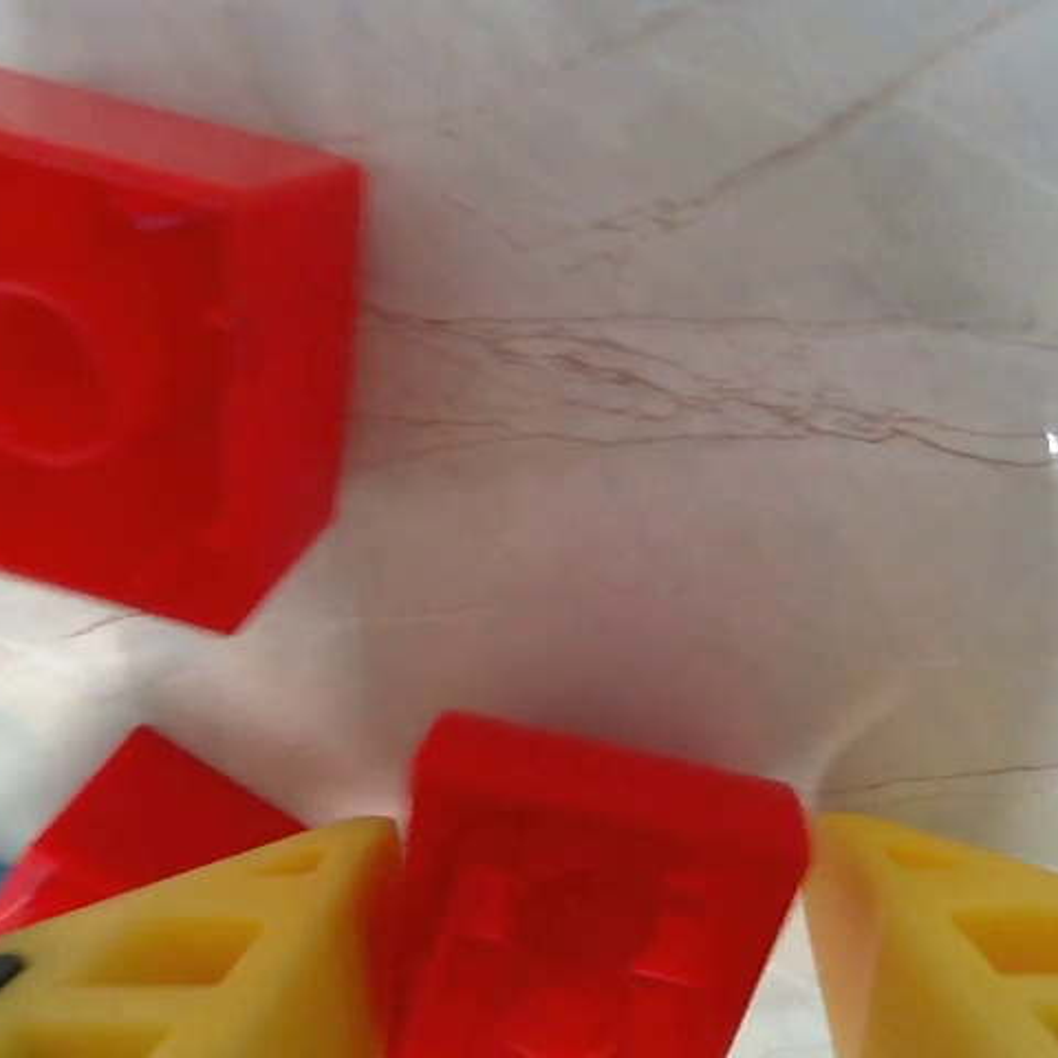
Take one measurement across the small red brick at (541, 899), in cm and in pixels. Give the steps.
True size ≈ 3.2 cm
Edge pixels: (403, 883), (781, 927)
Size in pixels = √((781 − 403)² + (927 − 883)²) = 381 px
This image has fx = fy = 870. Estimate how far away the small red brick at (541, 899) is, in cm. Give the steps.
Distance from the camera = focal length × true size ÷ size in pixels = 870 × 3.2 ÷ 381 = 7.3 cm
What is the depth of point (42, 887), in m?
0.089
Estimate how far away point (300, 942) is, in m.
0.065
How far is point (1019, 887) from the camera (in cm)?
7.2
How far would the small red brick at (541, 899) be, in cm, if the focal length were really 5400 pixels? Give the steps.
Distance from the camera = focal length × true size ÷ size in pixels = 5400 × 3.2 ÷ 381 = 45.4 cm
